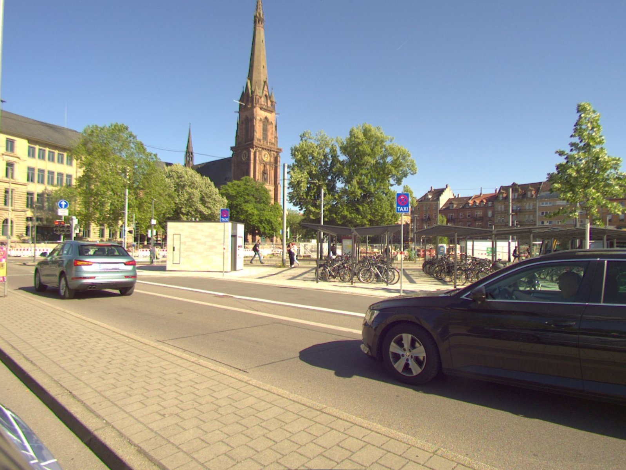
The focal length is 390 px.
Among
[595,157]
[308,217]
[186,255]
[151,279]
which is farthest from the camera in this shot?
[308,217]

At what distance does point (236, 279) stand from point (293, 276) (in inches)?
168

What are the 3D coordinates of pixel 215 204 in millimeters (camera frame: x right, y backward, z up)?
(-19154, -77551, 5882)

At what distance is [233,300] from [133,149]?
2500 inches

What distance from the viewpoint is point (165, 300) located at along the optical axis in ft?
36.7

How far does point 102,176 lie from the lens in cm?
6090

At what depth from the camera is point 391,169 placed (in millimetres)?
57010

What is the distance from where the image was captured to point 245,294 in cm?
1289

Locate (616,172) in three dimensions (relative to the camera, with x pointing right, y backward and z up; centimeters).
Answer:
(830, -1038, 166)

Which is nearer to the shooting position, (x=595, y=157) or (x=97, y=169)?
(x=595, y=157)

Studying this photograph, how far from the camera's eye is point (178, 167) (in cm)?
7597

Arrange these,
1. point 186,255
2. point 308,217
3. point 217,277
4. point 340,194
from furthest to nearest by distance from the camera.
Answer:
point 308,217, point 340,194, point 186,255, point 217,277

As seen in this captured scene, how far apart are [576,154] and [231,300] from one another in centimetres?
1061

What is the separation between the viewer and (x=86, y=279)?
10.2 metres

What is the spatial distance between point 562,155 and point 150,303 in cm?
1263

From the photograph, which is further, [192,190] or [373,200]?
[192,190]

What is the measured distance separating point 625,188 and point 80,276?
14675 millimetres

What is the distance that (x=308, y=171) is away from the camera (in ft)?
206

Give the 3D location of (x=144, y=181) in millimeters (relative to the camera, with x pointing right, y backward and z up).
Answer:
(-27530, -64835, 8583)

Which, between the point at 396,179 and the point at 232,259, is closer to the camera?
the point at 232,259

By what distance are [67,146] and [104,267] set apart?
81766 millimetres

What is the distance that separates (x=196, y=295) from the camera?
12.8 m

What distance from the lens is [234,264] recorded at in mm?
23606
